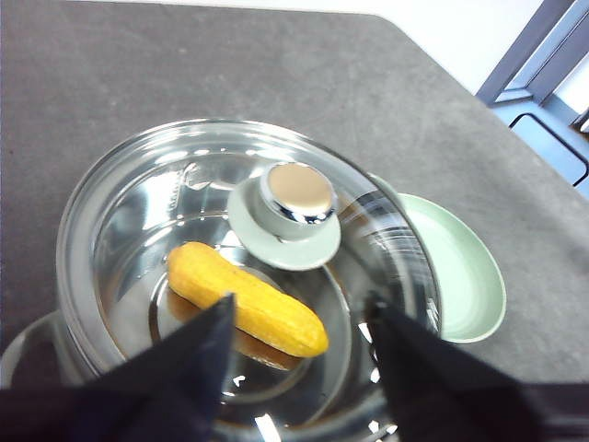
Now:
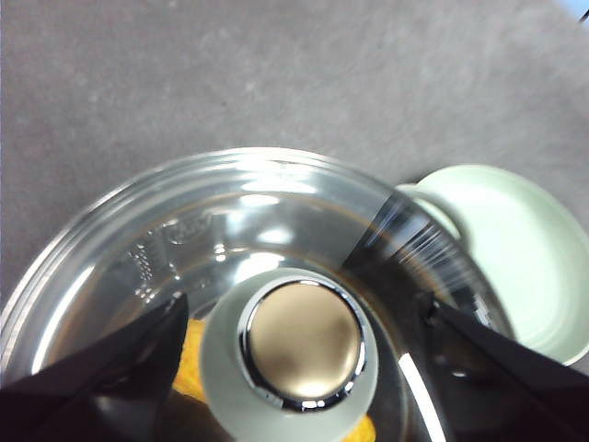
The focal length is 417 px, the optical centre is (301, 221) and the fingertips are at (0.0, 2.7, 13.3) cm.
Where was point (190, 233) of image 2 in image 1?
[203, 182]
